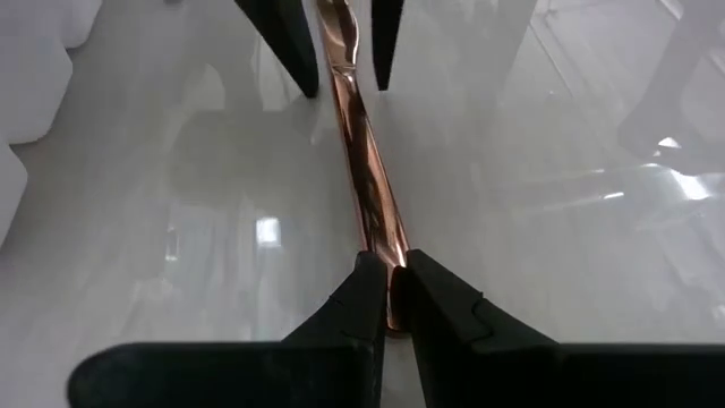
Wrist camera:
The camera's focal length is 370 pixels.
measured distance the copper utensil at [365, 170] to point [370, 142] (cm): 1.1
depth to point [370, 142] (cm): 12.2
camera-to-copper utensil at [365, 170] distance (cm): 11.7
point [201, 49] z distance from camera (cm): 14.7
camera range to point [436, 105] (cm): 13.2
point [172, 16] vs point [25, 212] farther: point [172, 16]
